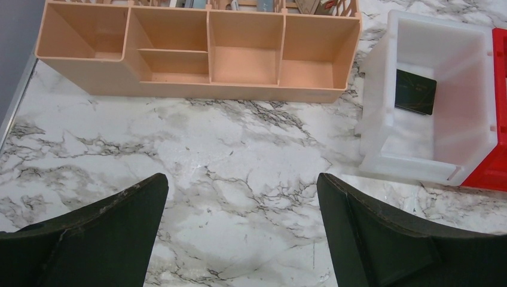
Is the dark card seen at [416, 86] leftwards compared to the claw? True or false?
false

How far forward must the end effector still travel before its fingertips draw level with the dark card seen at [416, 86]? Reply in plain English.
Along the gripper's pointing direction, the dark card seen at [416, 86] lies ahead of the fingertips by 206 mm.

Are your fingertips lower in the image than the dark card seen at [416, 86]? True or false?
True.

